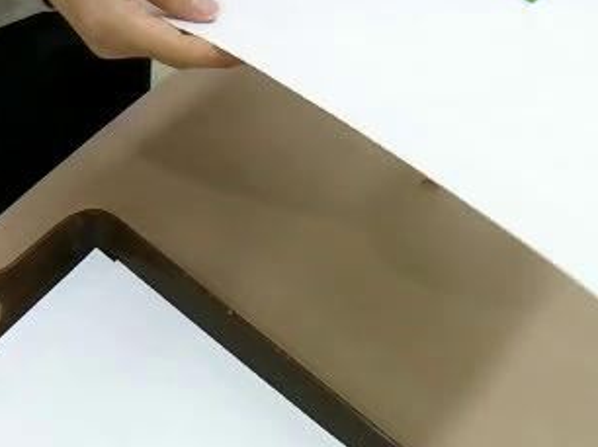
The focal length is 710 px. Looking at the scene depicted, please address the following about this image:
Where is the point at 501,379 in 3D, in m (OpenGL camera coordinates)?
(0.153, -0.114, -0.506)

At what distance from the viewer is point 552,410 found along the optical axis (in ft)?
1.634

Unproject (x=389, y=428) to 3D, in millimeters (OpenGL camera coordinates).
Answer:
(65, -141, -472)

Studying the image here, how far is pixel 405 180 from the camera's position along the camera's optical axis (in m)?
0.591

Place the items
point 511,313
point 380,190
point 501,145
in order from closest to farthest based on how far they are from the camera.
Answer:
point 501,145, point 511,313, point 380,190

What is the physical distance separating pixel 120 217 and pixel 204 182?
0.240ft

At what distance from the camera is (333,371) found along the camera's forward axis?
1.604 feet

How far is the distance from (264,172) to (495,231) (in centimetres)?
19.8

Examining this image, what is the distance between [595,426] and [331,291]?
0.231 meters

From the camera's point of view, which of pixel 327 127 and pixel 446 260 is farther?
pixel 327 127

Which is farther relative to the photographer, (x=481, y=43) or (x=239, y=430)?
(x=239, y=430)

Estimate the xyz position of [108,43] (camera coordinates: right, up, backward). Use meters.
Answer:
(-0.103, 0.100, -0.370)

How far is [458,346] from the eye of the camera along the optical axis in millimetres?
515

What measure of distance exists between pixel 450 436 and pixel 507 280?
14.4cm

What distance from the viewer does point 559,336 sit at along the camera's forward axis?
1.747ft

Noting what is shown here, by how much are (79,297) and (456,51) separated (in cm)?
30.4

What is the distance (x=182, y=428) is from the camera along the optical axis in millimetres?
445

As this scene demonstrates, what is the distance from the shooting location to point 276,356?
46.5 centimetres

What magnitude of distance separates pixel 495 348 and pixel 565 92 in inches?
8.77

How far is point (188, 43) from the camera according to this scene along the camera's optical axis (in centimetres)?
37.8

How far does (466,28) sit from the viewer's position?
1.256 ft

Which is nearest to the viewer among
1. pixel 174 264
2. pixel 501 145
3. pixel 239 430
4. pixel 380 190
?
pixel 501 145

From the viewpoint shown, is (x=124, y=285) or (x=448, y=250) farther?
(x=448, y=250)
